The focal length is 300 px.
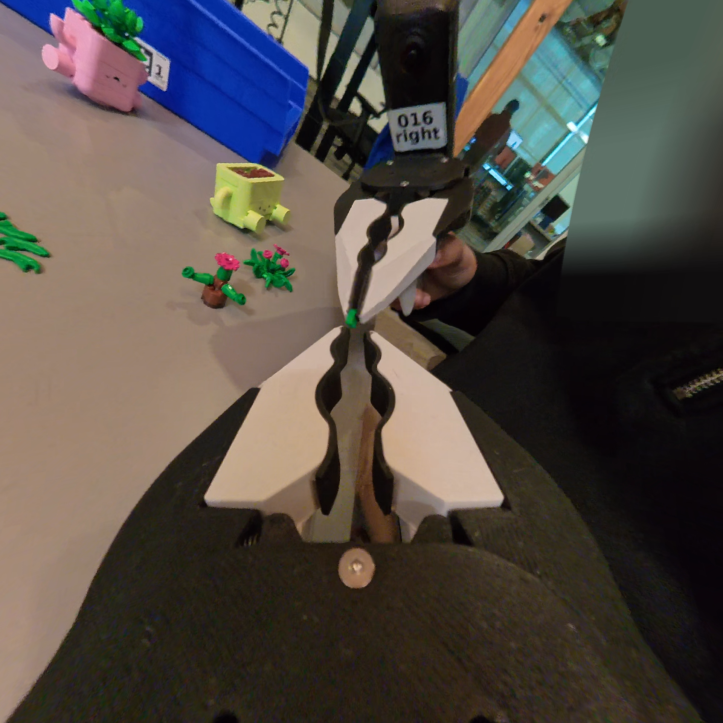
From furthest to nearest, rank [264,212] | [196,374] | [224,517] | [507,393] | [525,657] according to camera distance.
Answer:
[264,212], [507,393], [196,374], [224,517], [525,657]

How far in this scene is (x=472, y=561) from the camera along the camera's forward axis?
0.051 meters

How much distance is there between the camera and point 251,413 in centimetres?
8.6

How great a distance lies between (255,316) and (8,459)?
14.7 cm

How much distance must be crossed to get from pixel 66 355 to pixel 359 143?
7.067 feet

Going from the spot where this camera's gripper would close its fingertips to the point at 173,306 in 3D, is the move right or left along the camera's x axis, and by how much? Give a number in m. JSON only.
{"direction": "left", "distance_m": 0.121}

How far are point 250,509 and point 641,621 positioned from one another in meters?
0.177

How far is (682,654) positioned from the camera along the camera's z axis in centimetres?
11.9

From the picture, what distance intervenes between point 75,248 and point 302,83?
0.485m

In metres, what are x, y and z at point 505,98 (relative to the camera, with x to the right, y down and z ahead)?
(2.115, -3.866, 4.465)

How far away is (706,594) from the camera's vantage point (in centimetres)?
12.4

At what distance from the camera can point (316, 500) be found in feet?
0.231

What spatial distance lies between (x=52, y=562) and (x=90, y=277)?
14.7 centimetres

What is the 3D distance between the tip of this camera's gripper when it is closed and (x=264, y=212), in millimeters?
219

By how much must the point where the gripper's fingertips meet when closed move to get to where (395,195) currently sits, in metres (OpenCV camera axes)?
(0.023, -0.099, 0.054)

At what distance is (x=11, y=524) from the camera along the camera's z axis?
0.105 meters

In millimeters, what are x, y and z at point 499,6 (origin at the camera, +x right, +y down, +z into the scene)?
(1901, -4908, 4190)

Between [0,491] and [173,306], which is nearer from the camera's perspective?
[0,491]

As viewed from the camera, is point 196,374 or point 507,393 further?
point 507,393

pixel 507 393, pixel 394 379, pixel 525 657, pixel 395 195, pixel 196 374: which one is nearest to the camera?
pixel 525 657

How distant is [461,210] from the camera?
178mm

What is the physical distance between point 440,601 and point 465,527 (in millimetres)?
17

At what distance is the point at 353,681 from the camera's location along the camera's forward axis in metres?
0.039

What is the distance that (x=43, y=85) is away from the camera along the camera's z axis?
25.5cm

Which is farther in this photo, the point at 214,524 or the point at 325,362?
the point at 325,362

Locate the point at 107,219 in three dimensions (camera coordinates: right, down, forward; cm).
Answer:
(-17.4, -9.7, 20.8)

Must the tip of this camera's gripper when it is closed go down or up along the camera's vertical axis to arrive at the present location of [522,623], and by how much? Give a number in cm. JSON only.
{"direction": "down", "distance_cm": 5.3}
